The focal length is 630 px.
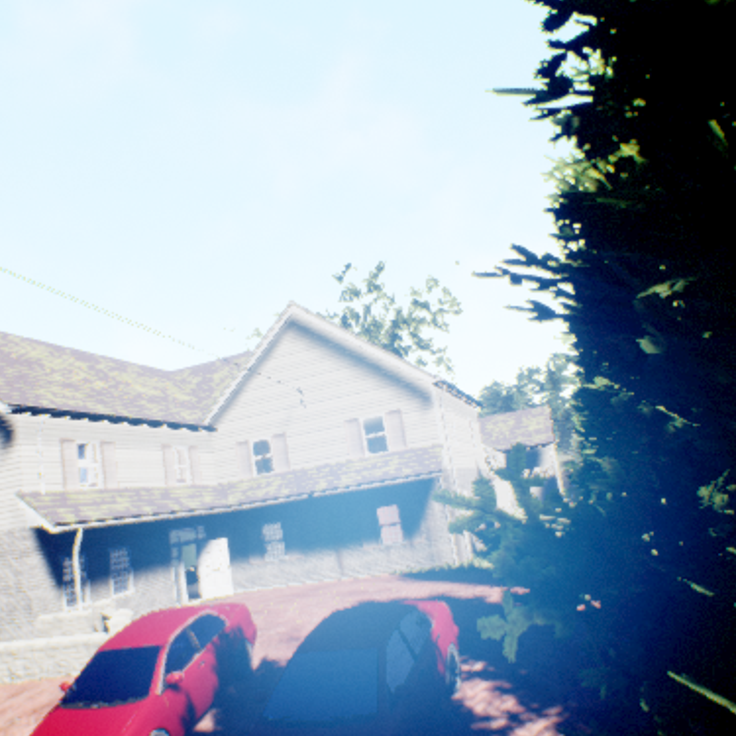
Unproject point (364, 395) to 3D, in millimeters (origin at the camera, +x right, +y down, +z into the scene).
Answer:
(-194, 1209, 24963)

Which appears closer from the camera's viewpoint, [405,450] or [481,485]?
[481,485]

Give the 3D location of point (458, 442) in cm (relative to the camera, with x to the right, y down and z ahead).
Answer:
(380, 330, 2676)

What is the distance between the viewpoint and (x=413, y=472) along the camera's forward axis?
894 inches

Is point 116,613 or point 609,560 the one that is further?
point 116,613

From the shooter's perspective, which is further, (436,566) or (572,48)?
(436,566)

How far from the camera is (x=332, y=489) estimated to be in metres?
23.5

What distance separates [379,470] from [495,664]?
1342 cm

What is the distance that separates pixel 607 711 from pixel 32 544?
15331 mm

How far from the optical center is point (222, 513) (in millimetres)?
26149

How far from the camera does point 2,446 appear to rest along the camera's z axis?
1759cm

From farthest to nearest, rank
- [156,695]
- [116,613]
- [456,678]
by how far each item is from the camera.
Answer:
[116,613], [456,678], [156,695]

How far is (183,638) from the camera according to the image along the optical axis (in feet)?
32.8

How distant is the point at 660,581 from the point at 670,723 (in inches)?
46.2

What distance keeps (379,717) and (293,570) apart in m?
18.6

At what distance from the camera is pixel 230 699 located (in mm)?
10425

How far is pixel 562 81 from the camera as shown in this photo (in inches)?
123

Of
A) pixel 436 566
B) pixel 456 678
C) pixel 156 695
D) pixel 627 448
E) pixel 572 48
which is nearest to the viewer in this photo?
pixel 572 48

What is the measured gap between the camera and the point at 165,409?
83.6ft

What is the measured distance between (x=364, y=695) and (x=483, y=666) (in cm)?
364

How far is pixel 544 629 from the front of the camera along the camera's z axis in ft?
37.9

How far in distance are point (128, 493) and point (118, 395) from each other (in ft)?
15.3

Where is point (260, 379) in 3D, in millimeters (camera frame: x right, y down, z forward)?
(-4629, 621, 26551)
